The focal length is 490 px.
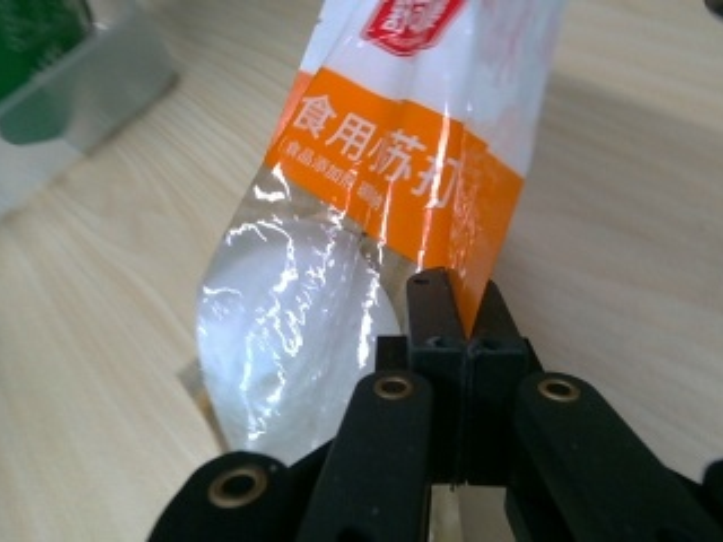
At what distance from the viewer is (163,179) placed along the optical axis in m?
0.282

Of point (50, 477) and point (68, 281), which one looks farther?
point (68, 281)

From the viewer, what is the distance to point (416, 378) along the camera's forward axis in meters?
0.073

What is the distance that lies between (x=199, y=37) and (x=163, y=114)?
0.236 ft

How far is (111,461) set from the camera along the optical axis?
0.671 feet

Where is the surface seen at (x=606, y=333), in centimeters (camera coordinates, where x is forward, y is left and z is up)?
(16.1, -8.3, -2.1)

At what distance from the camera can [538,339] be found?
6.62 inches

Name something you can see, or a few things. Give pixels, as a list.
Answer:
- clear plastic container [55, 102]

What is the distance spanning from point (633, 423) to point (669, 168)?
0.331 feet

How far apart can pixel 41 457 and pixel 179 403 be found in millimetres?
67

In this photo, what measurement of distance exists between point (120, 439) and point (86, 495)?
23mm

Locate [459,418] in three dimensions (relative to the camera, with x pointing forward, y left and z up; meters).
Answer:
(0.077, -0.016, -0.024)

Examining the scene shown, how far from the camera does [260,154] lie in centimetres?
26.5

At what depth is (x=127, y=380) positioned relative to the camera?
0.727 ft

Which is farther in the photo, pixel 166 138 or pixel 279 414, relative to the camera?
pixel 166 138

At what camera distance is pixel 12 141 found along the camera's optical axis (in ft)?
0.916

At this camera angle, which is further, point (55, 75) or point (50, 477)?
point (55, 75)

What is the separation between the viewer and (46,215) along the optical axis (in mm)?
302
